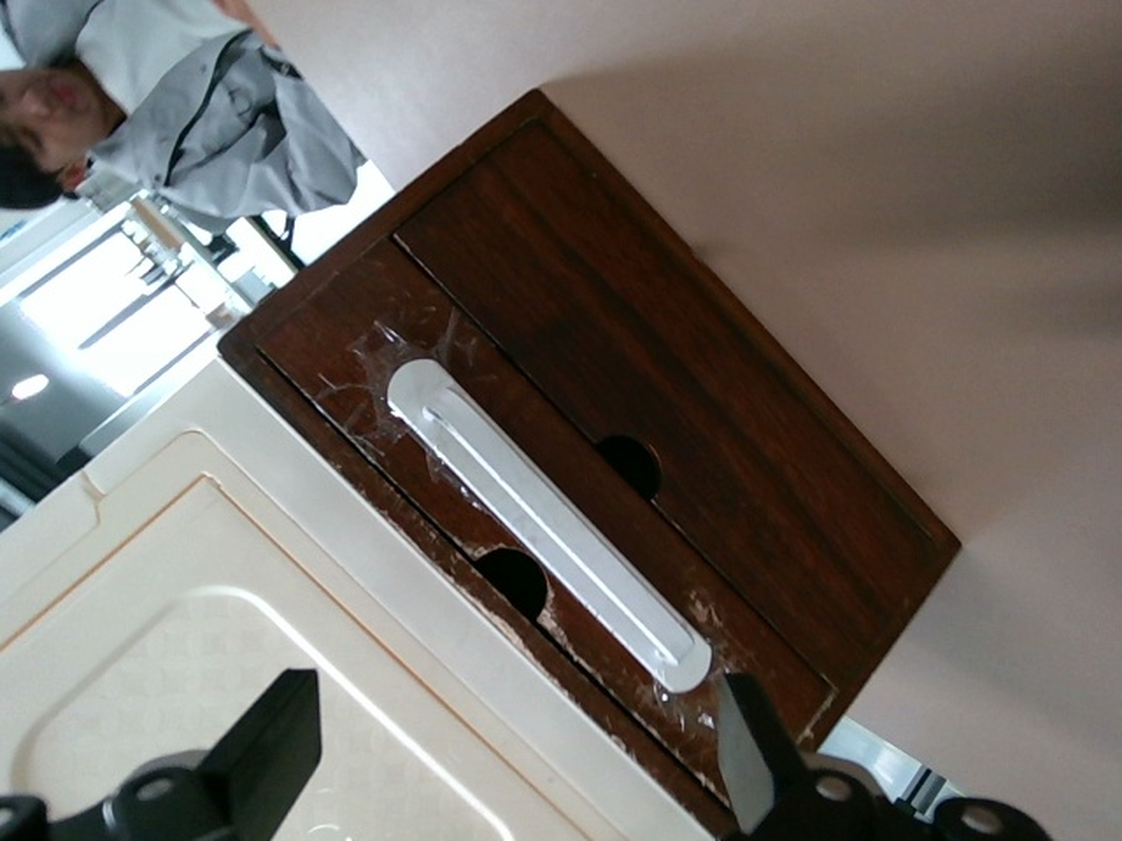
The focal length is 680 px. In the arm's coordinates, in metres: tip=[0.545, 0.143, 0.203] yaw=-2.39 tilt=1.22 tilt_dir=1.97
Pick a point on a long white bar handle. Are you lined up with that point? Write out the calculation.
Long white bar handle: pixel (544, 517)
Going straight down, the gripper lands at: (974, 134)
Gap right in the picture ≈ -0.036 m
Gap up in the picture ≈ -0.118 m
Picture right, in the arm's axes = (cos(yaw), sin(yaw)) = (cos(-2.39), sin(-2.39)) = (-0.731, -0.683)
Picture up, in the arm's axes = (-sin(yaw), cos(yaw)) = (0.683, -0.731)
Move = gap right × picture right + gap up × picture up = -0.036 × (-0.731, -0.683) + (-0.118) × (0.683, -0.731) = (-0.054, 0.111) m
New position = tip + move = (0.545, 0.143) + (-0.054, 0.111) = (0.491, 0.254) m
Length of the move = √((-0.054)² + 0.111²) = 0.123 m
Lined up (within 0.02 m)? 0.123 ≥ 0.02, so no
